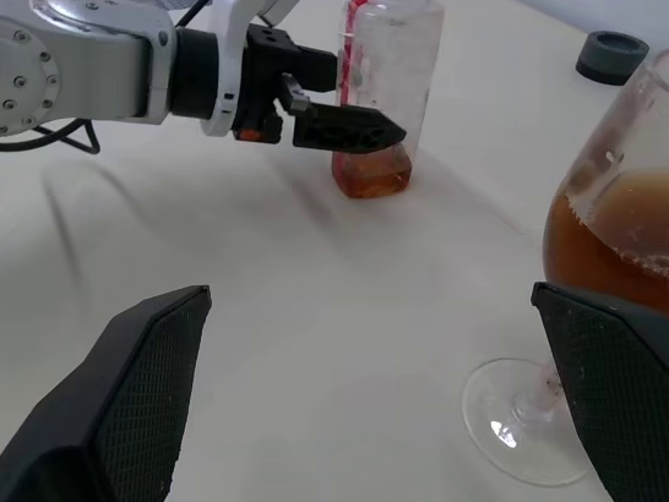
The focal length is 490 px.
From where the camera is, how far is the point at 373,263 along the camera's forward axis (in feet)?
1.00

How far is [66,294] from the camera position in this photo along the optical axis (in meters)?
0.27

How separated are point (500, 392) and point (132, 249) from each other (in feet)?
0.76

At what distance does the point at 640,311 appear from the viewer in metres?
0.08

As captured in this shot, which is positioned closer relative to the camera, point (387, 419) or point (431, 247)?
point (387, 419)

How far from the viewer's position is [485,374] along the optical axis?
250 mm

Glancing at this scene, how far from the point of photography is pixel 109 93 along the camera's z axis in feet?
0.83

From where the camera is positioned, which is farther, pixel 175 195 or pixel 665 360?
pixel 175 195

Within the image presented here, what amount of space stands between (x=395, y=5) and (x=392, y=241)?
5.55 inches

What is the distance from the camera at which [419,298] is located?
28.7 cm

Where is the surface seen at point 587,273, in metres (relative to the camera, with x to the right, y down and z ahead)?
(0.079, 0.007, 0.151)

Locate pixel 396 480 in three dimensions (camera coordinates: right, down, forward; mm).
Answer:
(27, 101, 210)

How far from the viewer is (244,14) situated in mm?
252

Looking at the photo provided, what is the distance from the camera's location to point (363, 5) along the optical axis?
0.27 meters

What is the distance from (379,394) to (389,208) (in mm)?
148

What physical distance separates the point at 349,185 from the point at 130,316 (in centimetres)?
27.8

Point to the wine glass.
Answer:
(625, 279)
